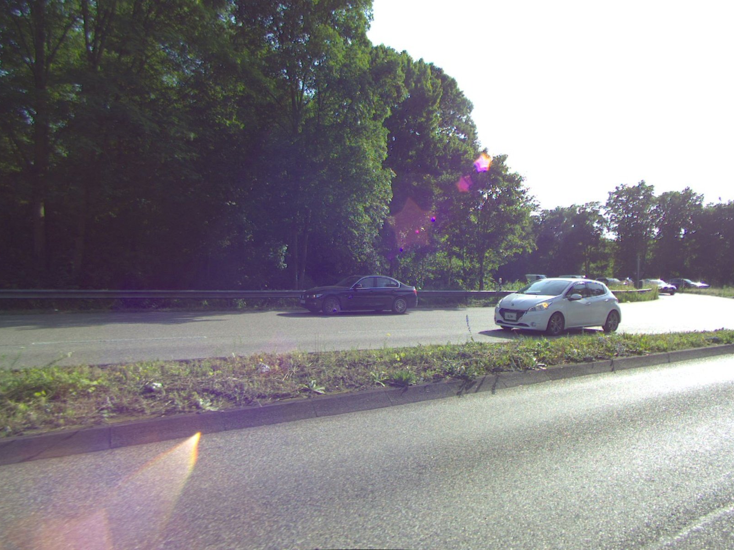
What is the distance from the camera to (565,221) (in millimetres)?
79794

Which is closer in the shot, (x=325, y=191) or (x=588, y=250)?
(x=325, y=191)

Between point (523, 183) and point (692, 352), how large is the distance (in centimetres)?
2017

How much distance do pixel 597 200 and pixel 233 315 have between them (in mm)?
74594

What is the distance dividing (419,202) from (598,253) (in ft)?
172

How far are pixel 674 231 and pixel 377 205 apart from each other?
63551 mm

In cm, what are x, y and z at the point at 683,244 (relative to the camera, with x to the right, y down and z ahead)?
(4749, -432, 6783)

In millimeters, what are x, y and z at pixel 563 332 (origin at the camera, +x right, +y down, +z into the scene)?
(4093, 1164, 9437)

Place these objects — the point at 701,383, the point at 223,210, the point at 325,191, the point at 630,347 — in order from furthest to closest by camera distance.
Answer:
1. the point at 223,210
2. the point at 325,191
3. the point at 630,347
4. the point at 701,383

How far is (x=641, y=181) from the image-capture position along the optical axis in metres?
69.5

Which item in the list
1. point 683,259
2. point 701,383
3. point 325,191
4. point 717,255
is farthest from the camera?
point 683,259

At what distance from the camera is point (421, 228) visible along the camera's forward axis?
117ft

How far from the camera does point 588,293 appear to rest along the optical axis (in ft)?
39.5

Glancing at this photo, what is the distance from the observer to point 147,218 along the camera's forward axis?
24.5m

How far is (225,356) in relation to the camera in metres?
6.00

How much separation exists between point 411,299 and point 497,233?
1169 centimetres

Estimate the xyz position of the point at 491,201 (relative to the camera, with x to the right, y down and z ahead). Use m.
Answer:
(7.35, -4.17, 26.74)

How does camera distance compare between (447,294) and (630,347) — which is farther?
(447,294)

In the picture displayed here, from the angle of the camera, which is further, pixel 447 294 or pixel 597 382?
pixel 447 294

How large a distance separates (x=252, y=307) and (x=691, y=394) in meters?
13.9

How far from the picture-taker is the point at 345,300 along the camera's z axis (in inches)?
633

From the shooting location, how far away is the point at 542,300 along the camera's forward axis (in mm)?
11823

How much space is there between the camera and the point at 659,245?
70.2 meters
